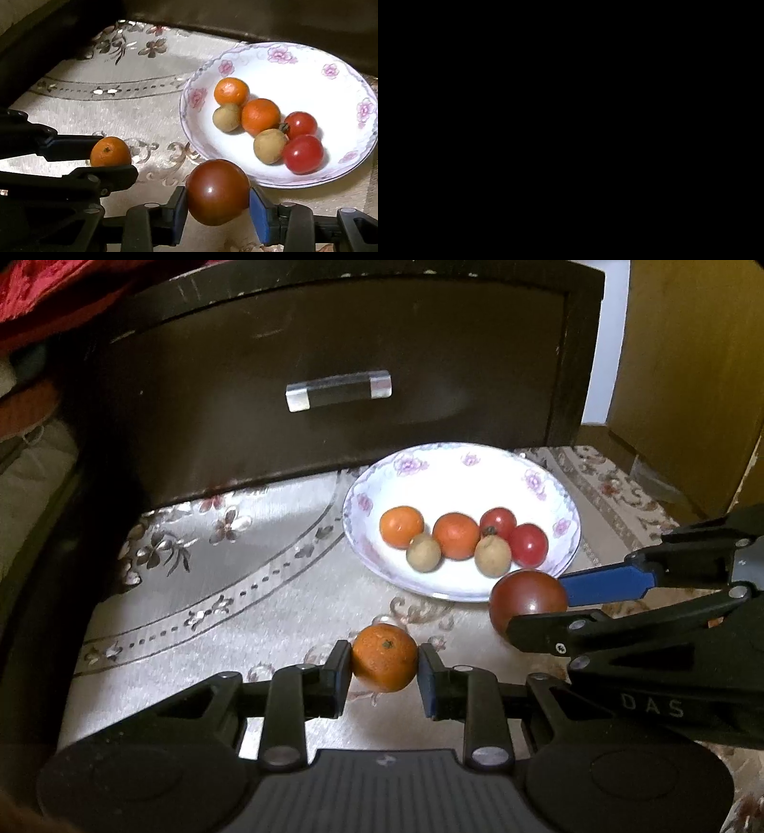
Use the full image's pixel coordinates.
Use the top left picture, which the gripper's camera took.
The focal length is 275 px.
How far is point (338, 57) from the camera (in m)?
0.301
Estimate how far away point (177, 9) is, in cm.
36.7
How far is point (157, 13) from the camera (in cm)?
38.6
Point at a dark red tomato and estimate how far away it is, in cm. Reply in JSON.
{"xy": [218, 192], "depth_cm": 12.9}
